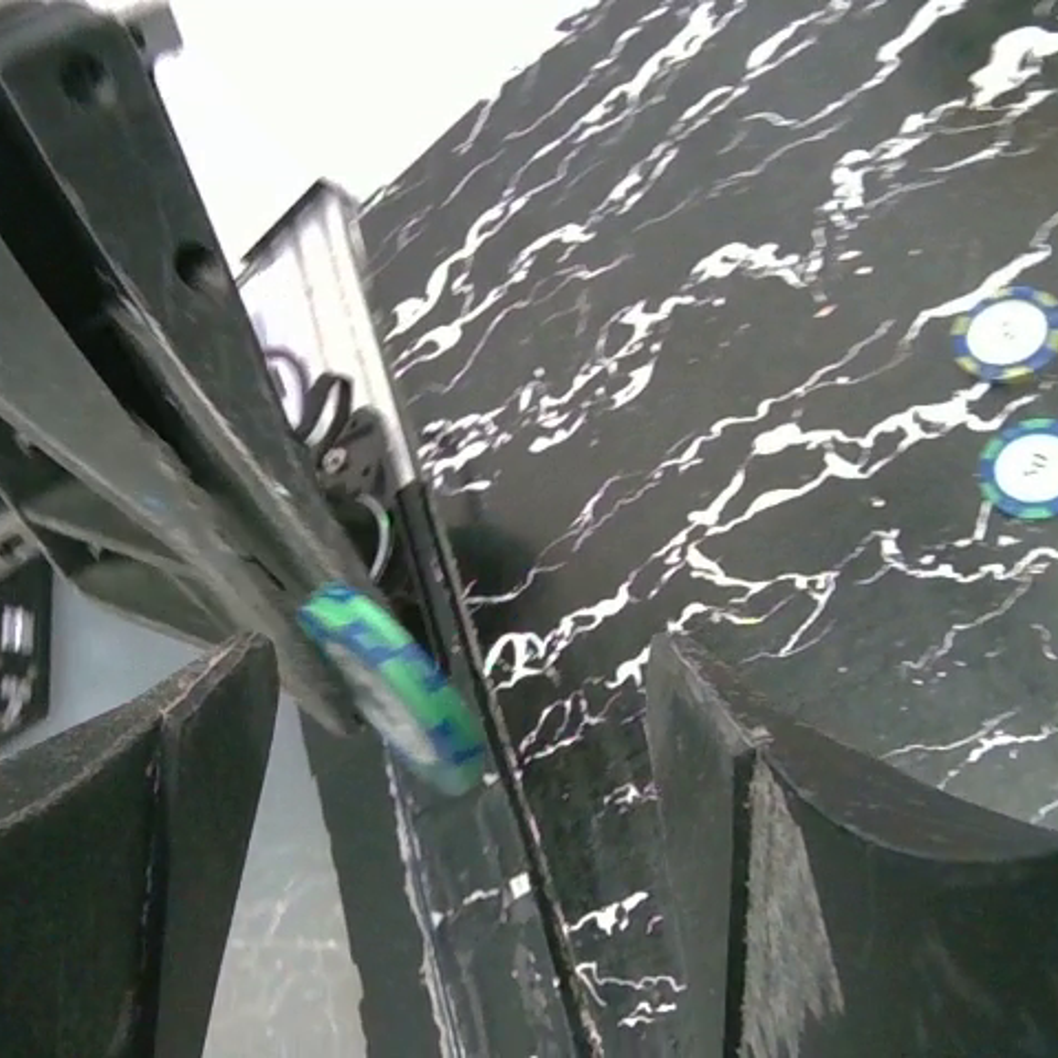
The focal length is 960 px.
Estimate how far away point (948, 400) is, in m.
0.389
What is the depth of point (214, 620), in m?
0.185
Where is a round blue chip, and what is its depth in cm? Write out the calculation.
Pixel: (1039, 457)
Edge pixels: (1039, 419), (1039, 519)
Apparent size = 519 - 419 = 100 px
Physical size ≈ 3.9 cm
Distance = focal length × physical size / apparent size = 960 × 3.9 / 100 = 37.4 cm
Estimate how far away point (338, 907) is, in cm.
50.9
